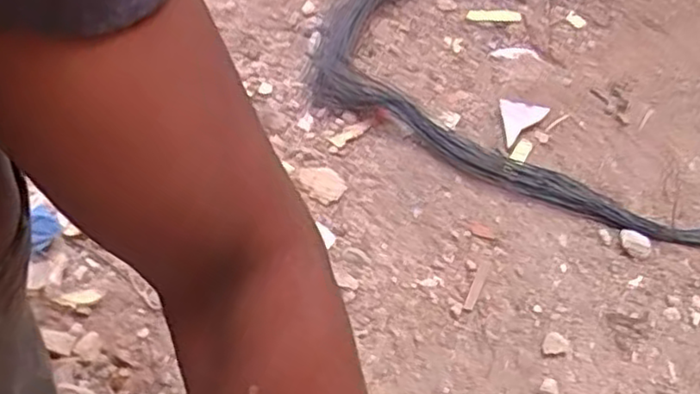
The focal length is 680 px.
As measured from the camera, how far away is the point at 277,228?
25.8 centimetres

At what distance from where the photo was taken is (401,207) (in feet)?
2.084

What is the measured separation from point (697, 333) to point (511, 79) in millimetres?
308

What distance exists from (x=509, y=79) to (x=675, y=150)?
0.580 feet

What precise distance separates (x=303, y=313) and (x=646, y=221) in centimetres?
44.3

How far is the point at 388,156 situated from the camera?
0.665 metres

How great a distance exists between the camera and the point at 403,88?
71.9cm

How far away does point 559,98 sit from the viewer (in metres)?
0.688

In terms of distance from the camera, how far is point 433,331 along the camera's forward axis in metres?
0.563

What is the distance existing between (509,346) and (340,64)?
32.0cm

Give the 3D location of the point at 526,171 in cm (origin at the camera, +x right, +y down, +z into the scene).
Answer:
(16.6, -2.3, 63.1)

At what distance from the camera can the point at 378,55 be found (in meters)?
0.736

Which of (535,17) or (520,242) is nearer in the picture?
(520,242)

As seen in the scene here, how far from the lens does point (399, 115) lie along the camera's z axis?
670mm

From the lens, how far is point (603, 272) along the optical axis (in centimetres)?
58.3

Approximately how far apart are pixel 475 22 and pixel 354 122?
0.607 feet

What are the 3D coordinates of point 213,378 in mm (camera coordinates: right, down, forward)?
(-54, 73, 275)

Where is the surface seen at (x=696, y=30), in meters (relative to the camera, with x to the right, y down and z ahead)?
(0.373, -0.177, 0.723)

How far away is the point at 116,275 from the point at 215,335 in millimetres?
369

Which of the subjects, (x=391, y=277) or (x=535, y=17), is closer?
(x=391, y=277)
